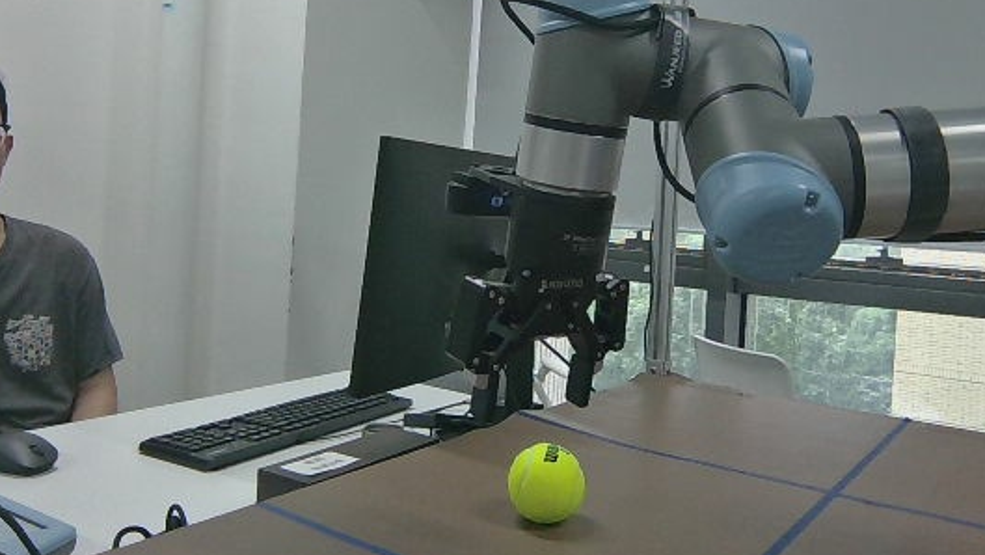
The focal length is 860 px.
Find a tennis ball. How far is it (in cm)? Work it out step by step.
Location: (546, 483)
Edge pixels: (547, 444), (547, 522)
Span in pixels = 522 - 444 = 78 px
Physical span ≈ 6.5 cm
Depth = focal length * physical span / span in pixels = 860 * 6.5 / 78 = 71.7 cm
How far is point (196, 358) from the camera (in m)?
2.523
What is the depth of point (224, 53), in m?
2.498
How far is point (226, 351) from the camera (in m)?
2.467
